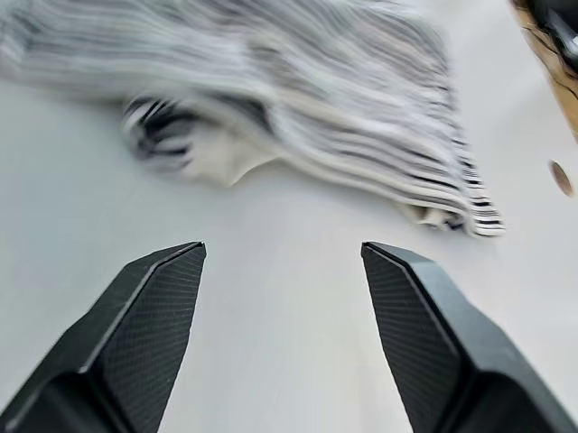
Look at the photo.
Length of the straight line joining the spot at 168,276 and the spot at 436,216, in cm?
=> 19.1 centimeters.
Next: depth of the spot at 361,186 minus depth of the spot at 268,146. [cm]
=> 3.0 centimeters.
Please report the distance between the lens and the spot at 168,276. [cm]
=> 7.5 centimeters.
